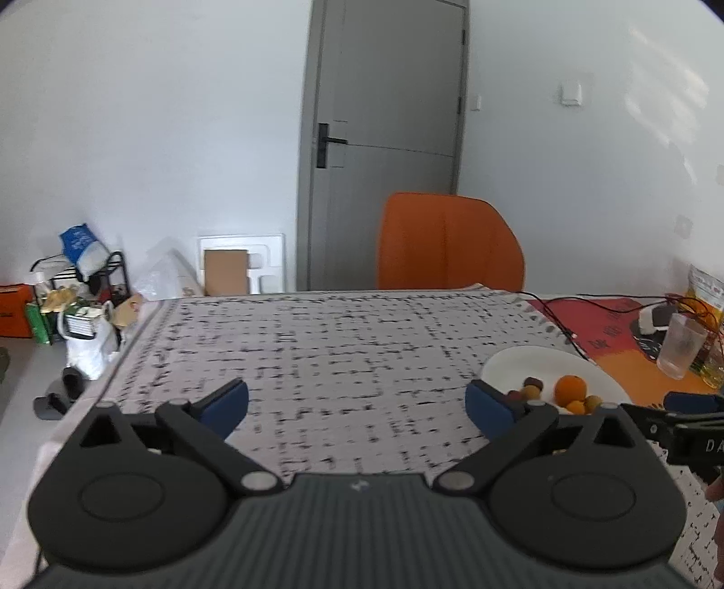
true distance the spot at 93,288 to the spot at 584,200 = 7.5 feet.
nearer the camera, the spot at 345,371 or the spot at 631,309 = The spot at 345,371.
3D dist the spot at 345,371 to the spot at 222,96 = 5.3 feet.
the spot at 103,308 distance from lens = 4.2 feet.
Euclidean distance the spot at 103,308 to the spot at 234,103 = 3.9 feet.
the spot at 222,96 depth beyond the spot at 584,200 = 1.4 feet.
